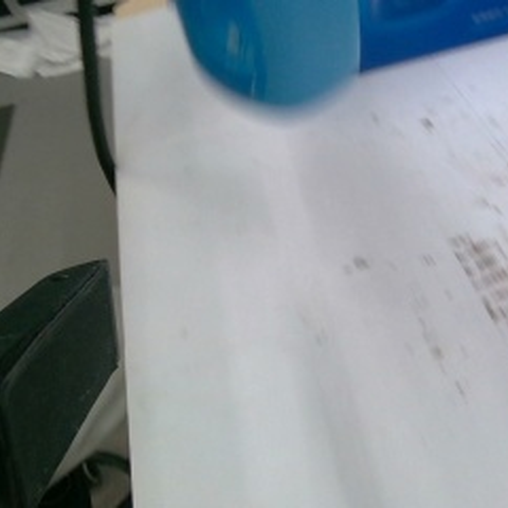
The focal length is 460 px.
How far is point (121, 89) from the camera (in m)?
0.455
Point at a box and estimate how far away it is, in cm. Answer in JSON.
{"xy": [413, 28], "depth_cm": 39.0}
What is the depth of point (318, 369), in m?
0.270
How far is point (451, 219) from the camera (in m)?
0.315
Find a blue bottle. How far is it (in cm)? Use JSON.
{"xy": [276, 47], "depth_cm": 12.1}
